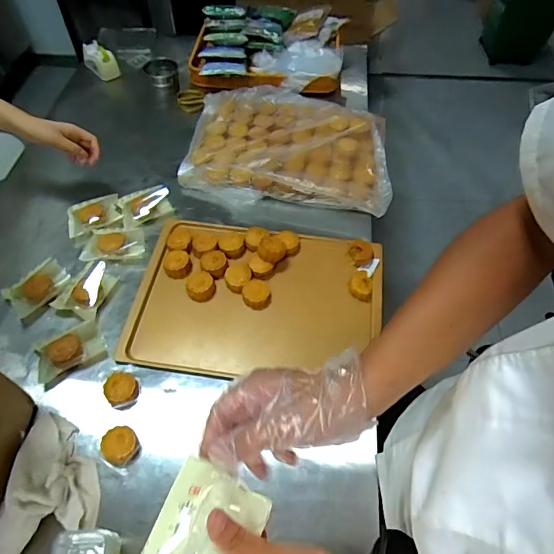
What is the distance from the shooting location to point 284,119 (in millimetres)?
1045

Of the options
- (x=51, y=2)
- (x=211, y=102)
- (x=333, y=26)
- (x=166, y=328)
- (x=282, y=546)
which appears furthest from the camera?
(x=51, y=2)

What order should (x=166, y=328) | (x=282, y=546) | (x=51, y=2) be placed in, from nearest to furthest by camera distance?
(x=282, y=546), (x=166, y=328), (x=51, y=2)

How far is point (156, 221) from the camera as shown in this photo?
0.897 meters

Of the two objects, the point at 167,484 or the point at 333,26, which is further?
the point at 333,26

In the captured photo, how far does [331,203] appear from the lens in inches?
36.07

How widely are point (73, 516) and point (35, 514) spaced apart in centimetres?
5.6

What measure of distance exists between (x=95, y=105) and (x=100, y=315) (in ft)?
1.966

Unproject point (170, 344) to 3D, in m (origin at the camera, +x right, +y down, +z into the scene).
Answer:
(-0.185, 0.118, 0.764)

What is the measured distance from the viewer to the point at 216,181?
93.0cm

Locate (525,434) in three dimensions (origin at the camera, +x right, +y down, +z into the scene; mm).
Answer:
(168, 107, 296)

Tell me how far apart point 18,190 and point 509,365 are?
3.563 feet

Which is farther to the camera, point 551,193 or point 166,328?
point 166,328

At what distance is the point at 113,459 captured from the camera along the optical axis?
616mm

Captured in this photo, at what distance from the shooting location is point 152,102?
111.0cm

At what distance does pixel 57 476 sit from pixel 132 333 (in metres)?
0.237

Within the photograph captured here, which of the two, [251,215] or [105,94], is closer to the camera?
[251,215]

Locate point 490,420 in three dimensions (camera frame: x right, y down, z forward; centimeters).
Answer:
(15.4, 10.4, 31.6)

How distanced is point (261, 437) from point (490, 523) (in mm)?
174

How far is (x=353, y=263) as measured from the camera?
83.4 cm

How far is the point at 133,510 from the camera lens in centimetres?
59.4

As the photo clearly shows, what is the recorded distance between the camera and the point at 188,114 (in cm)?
109.5

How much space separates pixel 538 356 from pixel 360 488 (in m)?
0.409
